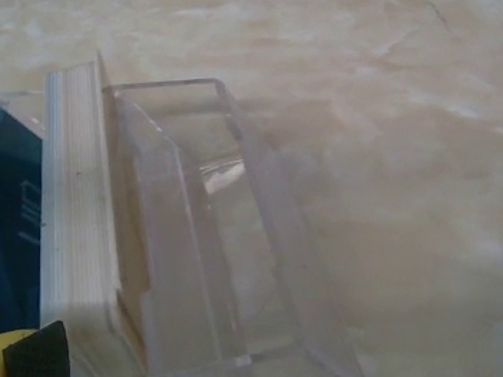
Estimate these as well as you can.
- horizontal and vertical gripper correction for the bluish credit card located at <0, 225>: Left by 7.4cm, up by 0.2cm.
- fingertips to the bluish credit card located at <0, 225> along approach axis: 3.6cm.
